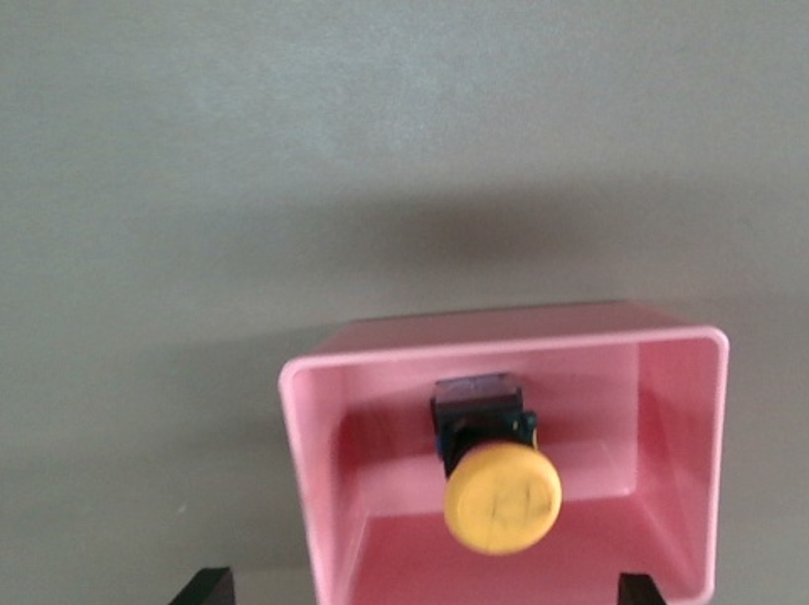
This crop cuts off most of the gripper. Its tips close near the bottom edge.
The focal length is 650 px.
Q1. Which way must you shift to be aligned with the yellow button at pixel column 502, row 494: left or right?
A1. Right

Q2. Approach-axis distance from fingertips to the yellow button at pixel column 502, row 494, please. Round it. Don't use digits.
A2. Five centimetres

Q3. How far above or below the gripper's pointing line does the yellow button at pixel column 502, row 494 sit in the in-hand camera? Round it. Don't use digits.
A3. Up: one centimetre

